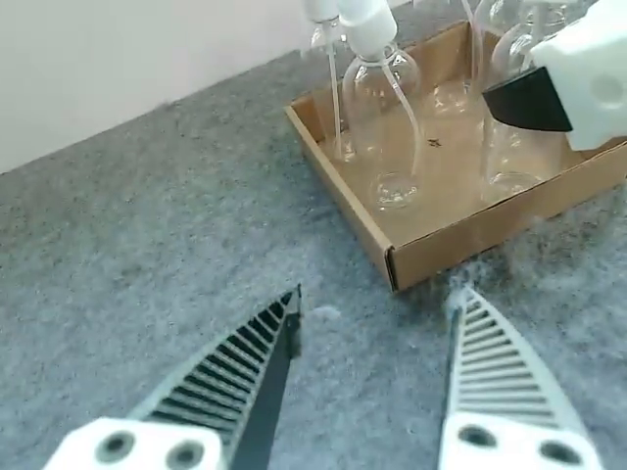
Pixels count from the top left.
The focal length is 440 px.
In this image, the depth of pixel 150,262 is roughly 0.304 metres.
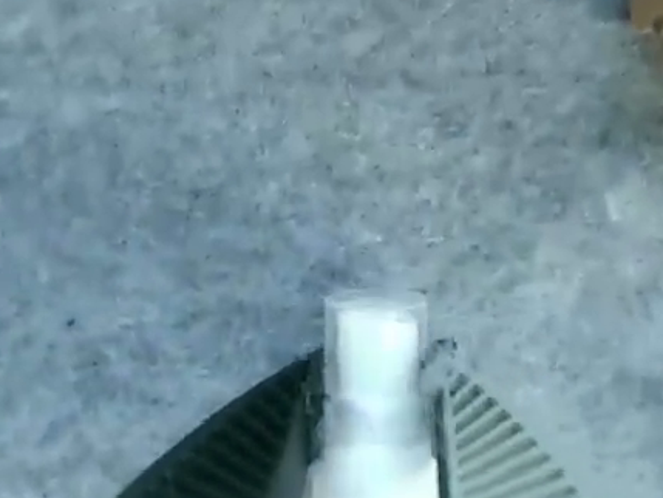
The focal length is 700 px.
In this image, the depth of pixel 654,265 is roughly 0.123 metres.
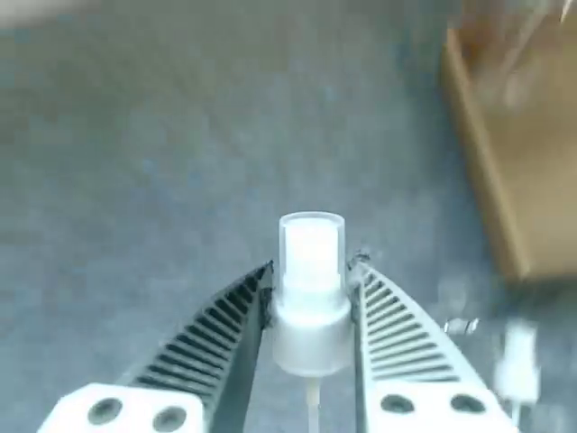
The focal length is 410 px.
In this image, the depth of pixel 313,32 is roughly 0.316 metres.
